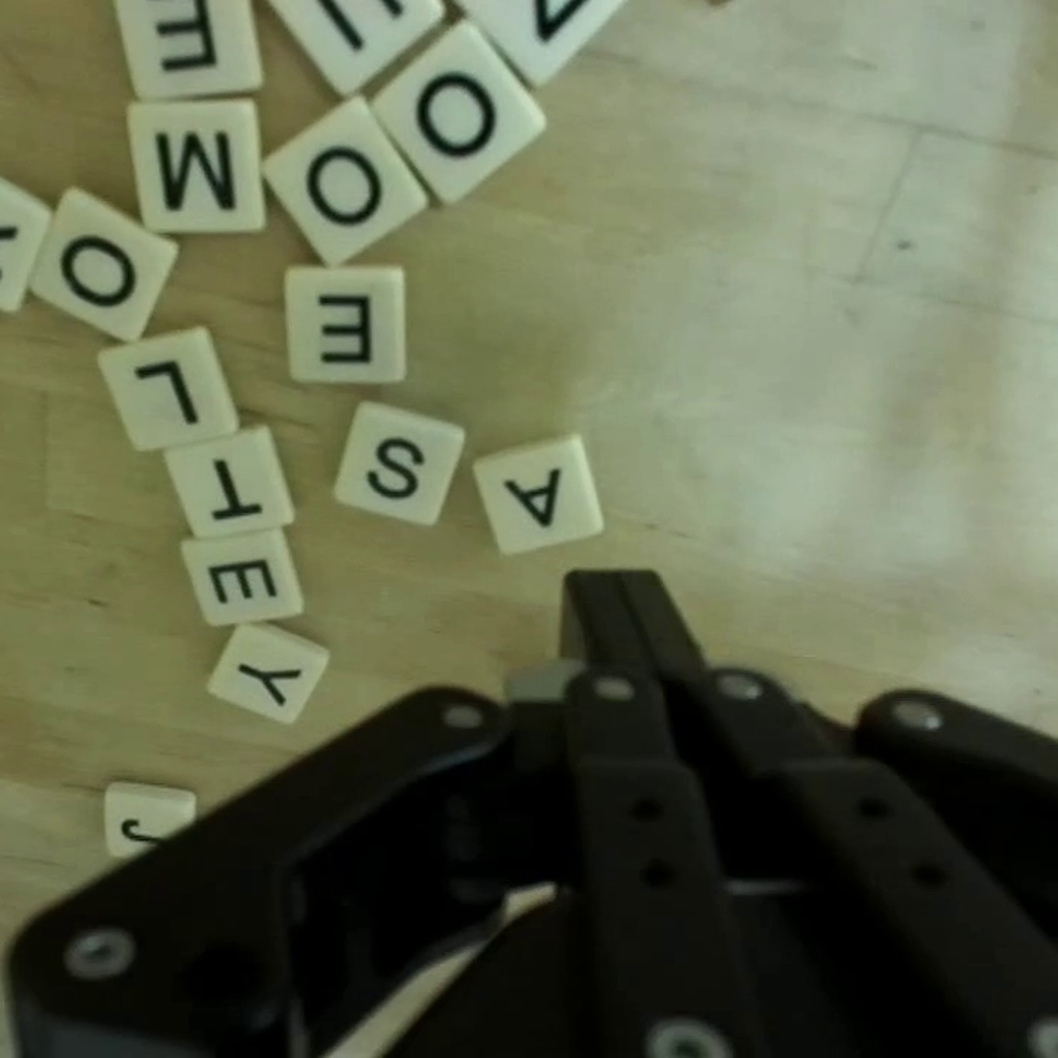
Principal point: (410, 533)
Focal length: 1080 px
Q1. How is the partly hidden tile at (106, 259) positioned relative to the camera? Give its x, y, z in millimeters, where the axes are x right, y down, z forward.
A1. (-48, -43, 168)

